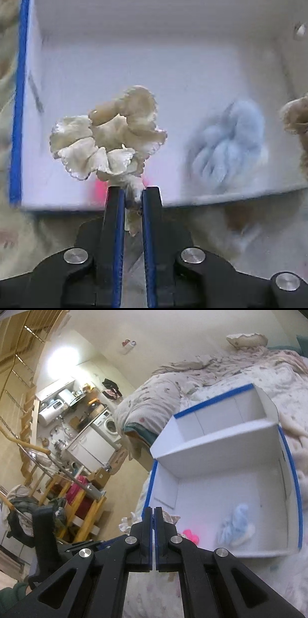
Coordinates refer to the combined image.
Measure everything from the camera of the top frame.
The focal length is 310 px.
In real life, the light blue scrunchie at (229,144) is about 93 millimeters long.
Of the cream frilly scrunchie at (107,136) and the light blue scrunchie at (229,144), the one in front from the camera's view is the cream frilly scrunchie.
